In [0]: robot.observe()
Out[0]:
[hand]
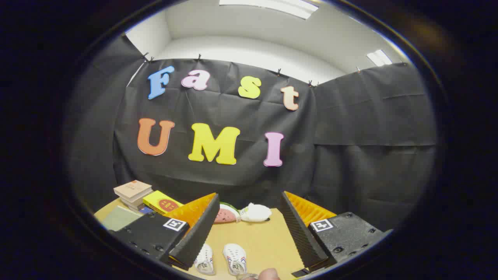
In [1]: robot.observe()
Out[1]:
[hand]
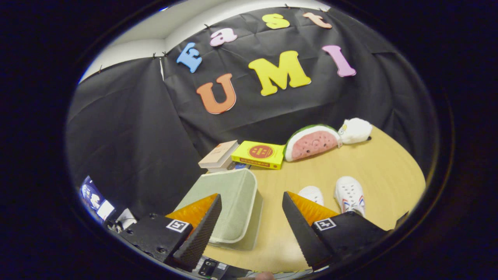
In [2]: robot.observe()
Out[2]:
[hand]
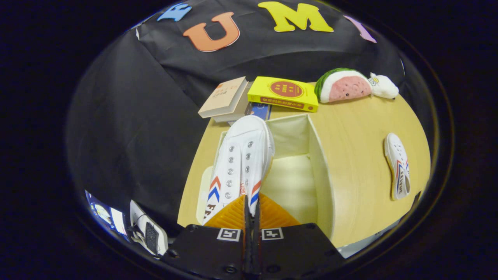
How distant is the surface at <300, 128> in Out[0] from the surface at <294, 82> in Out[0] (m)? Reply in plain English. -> Looks like 0.567m.
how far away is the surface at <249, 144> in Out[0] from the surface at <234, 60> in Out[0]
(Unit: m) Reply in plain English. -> Best guess: 0.980m.
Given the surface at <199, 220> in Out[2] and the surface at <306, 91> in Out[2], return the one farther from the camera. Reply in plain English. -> That's the surface at <306, 91> in Out[2].
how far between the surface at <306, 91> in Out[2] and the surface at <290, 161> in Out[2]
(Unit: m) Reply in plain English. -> approx 0.338m
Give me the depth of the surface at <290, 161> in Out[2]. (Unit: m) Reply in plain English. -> I'd estimate 0.351m.
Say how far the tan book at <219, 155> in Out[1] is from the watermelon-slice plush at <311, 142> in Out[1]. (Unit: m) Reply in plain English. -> Looks like 0.501m.
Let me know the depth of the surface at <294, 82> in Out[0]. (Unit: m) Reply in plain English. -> Its depth is about 1.110m.
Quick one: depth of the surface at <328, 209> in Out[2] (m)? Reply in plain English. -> Looks like 0.135m.
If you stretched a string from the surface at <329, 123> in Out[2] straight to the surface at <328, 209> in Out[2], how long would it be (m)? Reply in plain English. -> About 0.358m, straight-line.
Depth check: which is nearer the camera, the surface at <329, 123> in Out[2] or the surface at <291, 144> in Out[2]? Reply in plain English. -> The surface at <291, 144> in Out[2] is closer.
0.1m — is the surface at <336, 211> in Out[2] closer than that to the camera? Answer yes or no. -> no
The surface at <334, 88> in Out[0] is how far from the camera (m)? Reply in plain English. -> 0.860m from the camera.
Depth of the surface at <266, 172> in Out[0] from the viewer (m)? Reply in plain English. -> I'd estimate 0.969m.
